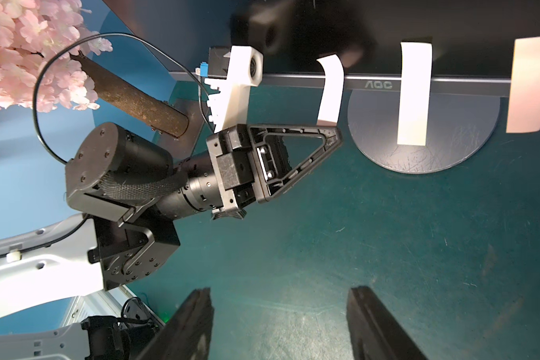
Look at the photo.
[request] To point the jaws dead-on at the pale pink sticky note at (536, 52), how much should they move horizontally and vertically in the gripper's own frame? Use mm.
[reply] right by 155 and up by 69
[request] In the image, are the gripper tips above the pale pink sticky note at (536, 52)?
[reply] no
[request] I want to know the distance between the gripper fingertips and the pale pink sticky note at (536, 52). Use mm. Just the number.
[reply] 200
